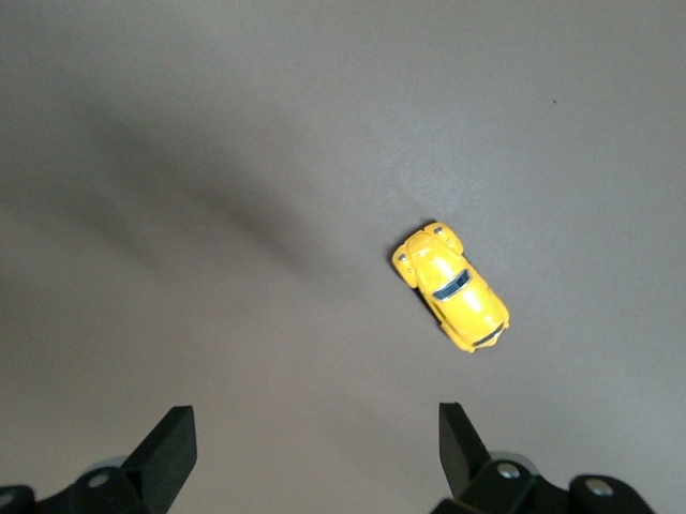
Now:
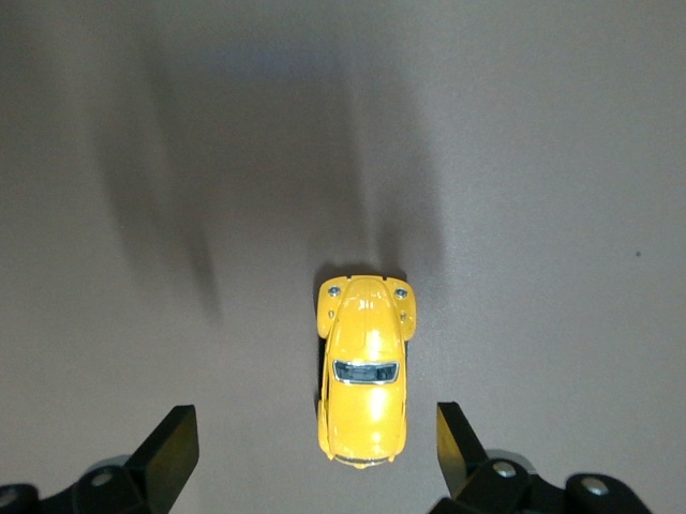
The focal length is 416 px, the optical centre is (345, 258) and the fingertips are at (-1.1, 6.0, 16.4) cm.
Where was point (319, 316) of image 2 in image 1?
[404, 277]
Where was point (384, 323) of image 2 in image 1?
[442, 253]
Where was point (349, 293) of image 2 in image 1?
[411, 252]
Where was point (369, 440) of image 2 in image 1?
[485, 323]
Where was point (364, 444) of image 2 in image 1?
[484, 327]
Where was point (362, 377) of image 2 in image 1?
[452, 290]
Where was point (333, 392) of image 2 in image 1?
[444, 310]
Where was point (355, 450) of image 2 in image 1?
[482, 333]
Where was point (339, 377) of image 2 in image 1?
[440, 299]
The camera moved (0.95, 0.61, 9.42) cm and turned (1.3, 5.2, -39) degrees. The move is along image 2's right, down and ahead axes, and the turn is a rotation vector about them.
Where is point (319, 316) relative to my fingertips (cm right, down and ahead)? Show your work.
Same point in image 1: (404, 277)
Lens distortion: small
With the camera's turn undone = (404, 277) rotated by (-1.3, -5.2, 39) degrees = (341, 306)
Disparity in x = 341 - 319 = 22 px
Pixels from centre = 341 - 345 = -4 px
Depth = (focal length * move right - pixels from centre * move ahead) / disparity = (416 * 0.95 - (-4) * 9.42) / 22 = (395.2 - (-37.68)) / 22 = 432.88 / 22 = 19.7 cm
Right of the camera = (x - centre x) * depth / focal length = (319 - 345) * 19.7 / 416 = -1.2 cm
Down from the camera = (y - centre y) * depth / focal length = (316 - 258) * 19.7 / 416 = 2.7 cm
From the fingertips = (right, down, depth) - fingertips = (-1.2, 2.7, 19.7) - (-1.1, 6.0, 16.4) = (-0.1, -3.3, 3.3) cm
Between the fingers? no
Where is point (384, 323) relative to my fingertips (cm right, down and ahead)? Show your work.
Same point in image 1: (442, 253)
Lens distortion: small, but the shift is too small to rely on once the turn is undone
Depth by eye ~ 18.5 cm
Right of the camera = (x - centre x) * depth / focal length = (384 - 345) * 18.5 / 416 = 1.7 cm
Down from the camera = (y - centre y) * depth / focal length = (323 - 258) * 18.5 / 416 = 2.9 cm
From the fingertips = (right, down, depth) - fingertips = (1.7, 2.9, 18.5) - (-1.1, 6.0, 16.4) = (2.8, -3.1, 2.1) cm
Between the fingers? no
